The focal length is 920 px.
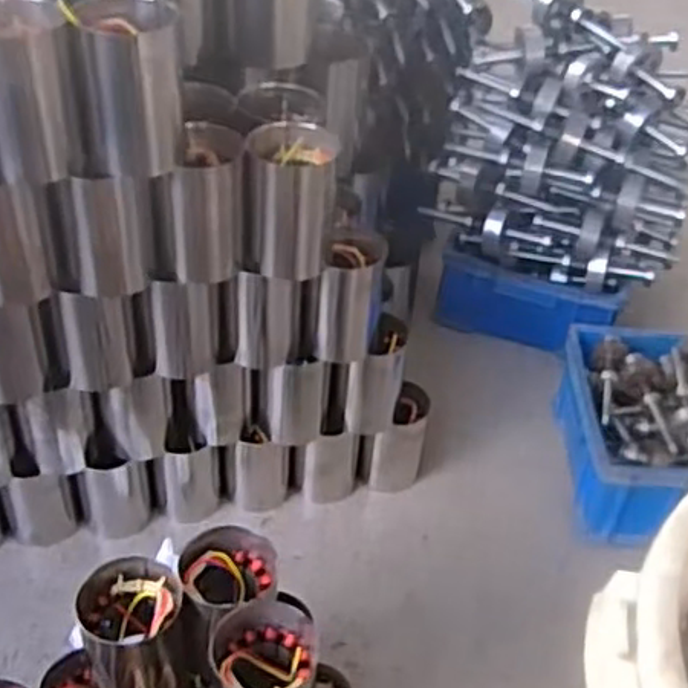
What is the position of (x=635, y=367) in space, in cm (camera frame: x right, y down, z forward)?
(38.8, 3.4, 122.3)

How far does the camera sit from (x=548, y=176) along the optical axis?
1.263 meters

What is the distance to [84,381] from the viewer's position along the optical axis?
0.993 m

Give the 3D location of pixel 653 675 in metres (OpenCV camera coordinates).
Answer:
(0.180, 0.193, 0.523)

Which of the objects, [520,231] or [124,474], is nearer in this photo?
[124,474]

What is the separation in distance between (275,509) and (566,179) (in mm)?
593

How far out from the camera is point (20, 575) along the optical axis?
3.656 ft

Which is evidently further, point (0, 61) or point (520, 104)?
point (520, 104)

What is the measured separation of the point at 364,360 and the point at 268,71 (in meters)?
0.362

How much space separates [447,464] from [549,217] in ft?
1.233

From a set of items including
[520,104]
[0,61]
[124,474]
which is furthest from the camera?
[520,104]

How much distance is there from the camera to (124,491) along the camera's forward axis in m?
1.118

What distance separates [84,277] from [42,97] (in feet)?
0.630

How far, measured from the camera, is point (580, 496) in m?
1.186

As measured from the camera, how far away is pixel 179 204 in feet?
2.875

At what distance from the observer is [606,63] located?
4.111 feet

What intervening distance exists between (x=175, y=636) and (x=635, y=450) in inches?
23.87

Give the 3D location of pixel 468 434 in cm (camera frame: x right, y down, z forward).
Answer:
(18.0, 13.3, 131.9)

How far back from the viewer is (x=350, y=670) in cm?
103.5

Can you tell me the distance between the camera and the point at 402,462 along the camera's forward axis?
1.188 meters

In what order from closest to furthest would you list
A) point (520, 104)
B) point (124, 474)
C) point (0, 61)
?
point (0, 61) → point (124, 474) → point (520, 104)
